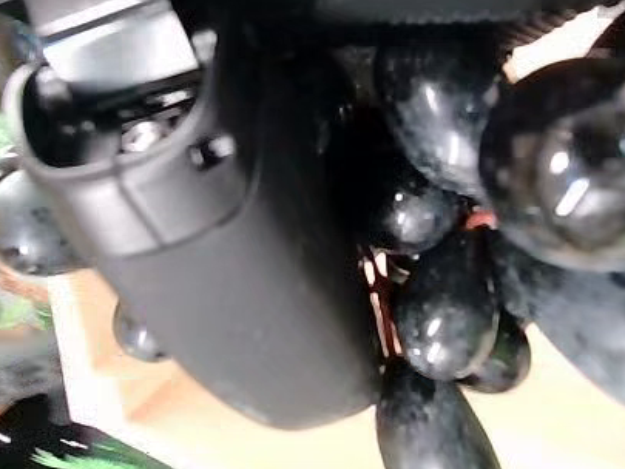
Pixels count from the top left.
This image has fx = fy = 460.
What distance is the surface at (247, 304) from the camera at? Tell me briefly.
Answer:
Around 0.069 m.
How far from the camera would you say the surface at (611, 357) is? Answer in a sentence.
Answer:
That's 0.068 m.
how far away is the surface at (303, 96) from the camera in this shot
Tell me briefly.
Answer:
0.077 m, roughly.
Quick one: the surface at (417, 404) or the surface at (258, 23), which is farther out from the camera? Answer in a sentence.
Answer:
The surface at (417, 404) is the more distant one.
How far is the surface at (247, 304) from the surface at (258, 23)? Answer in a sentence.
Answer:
They're about 0.040 m apart.
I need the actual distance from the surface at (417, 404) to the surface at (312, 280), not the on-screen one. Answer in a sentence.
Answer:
That's roughly 0.038 m.
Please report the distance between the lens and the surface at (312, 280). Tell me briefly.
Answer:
Depth: 0.073 m.
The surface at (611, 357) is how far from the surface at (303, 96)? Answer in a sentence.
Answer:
My estimate is 0.063 m.
